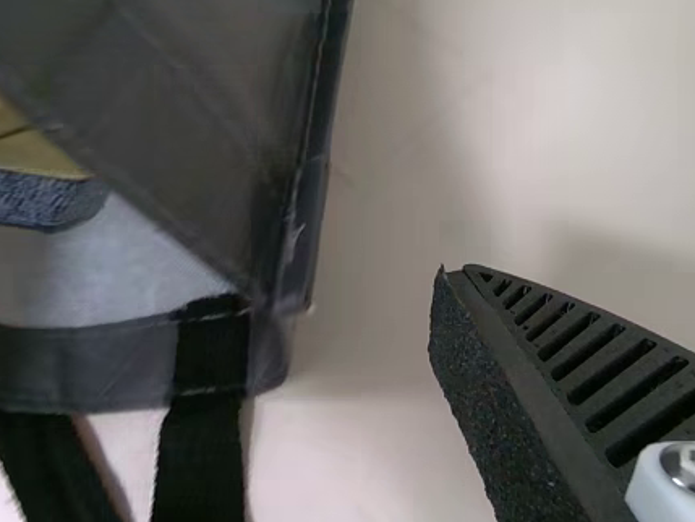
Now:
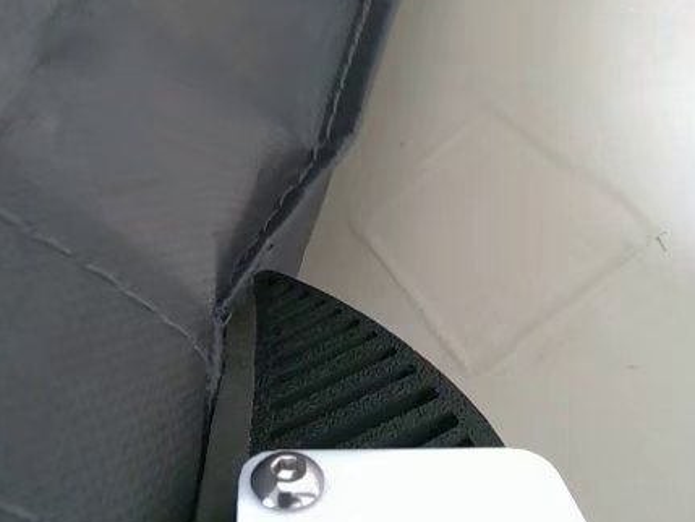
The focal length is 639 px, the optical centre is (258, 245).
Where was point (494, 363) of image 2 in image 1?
[376, 173]
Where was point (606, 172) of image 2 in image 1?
[454, 35]
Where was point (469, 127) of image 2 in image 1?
[352, 5]
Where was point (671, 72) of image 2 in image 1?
out of view
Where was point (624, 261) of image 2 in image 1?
[465, 95]
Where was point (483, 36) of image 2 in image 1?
out of view
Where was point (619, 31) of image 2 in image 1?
out of view
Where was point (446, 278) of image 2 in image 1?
[337, 117]
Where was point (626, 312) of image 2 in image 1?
[466, 128]
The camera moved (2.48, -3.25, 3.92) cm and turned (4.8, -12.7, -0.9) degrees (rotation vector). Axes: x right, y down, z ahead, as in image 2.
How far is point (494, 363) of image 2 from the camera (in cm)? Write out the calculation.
Match in image 1: (376, 173)
Lens distortion: small
With the camera's turn undone = (376, 173) rotated by (-4.8, 12.7, 0.9) degrees = (531, 227)
Parallax in y = 227 − 363 = -136 px
Pixels from centre = 227 − 245 = -18 px
Depth = (focal length × move down − pixels from centre × move ahead) / parallax = (639 × (-3.25) − (-18) × 3.92) / (-136) = (-2076.75 − (-70.56)) / (-136) = -2006.19 / (-136) = 14.8 cm
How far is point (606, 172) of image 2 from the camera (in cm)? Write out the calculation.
Match in image 1: (454, 35)
Lens distortion: small
With the camera's turn undone = (454, 35) rotated by (-4.8, 12.7, 0.9) degrees = (619, 80)
Parallax in y = 80 − 172 = -92 px
Pixels from centre = 80 − 245 = -165 px
Depth = (focal length × move down − pixels from centre × move ahead) / parallax = (639 × (-3.25) − (-165) × 3.92) / (-92) = (-2076.75 − (-646.8)) / (-92) = -1429.95 / (-92) = 15.5 cm
